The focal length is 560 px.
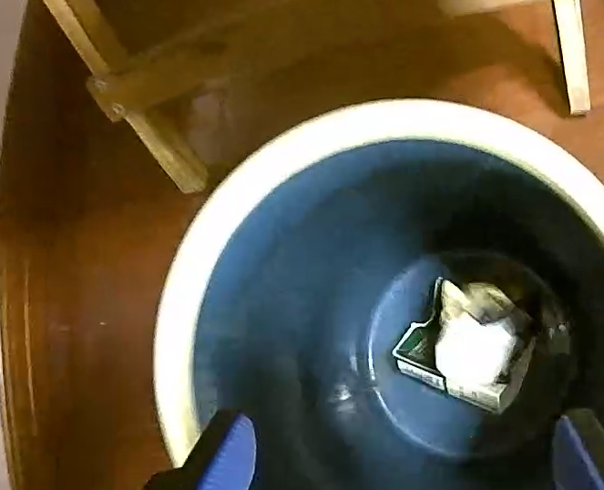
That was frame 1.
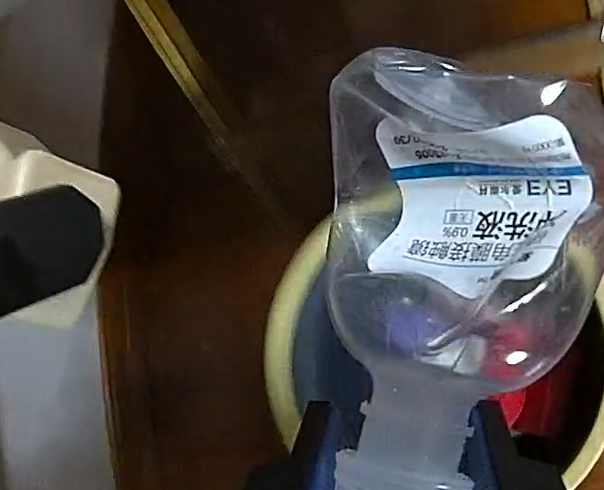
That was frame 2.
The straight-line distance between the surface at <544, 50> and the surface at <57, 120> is 60.6 cm.
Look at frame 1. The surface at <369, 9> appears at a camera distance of 35.9 cm.
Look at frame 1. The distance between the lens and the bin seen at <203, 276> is 26.9 cm.
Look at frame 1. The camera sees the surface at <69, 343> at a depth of 62.8 cm.
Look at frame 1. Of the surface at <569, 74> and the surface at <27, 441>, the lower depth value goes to the surface at <569, 74>.
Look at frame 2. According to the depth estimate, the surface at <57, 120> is 70.4 cm from the camera.
